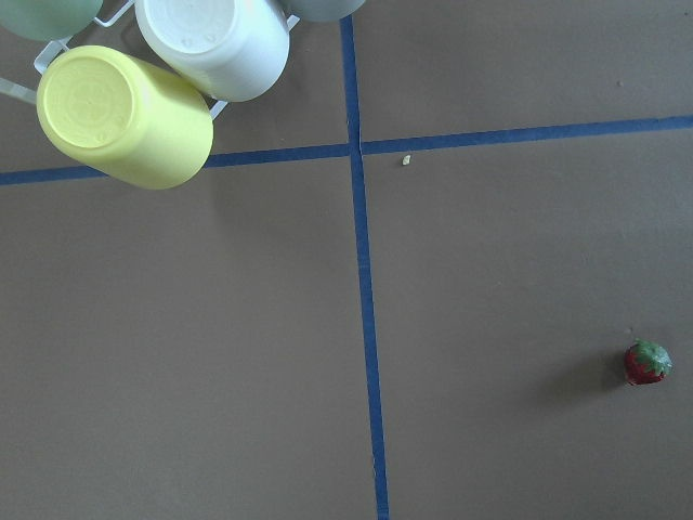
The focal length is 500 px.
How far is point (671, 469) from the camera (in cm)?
40.5
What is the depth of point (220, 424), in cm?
41.5
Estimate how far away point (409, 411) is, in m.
0.41
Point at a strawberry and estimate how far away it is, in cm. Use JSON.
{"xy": [648, 362], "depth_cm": 37.2}
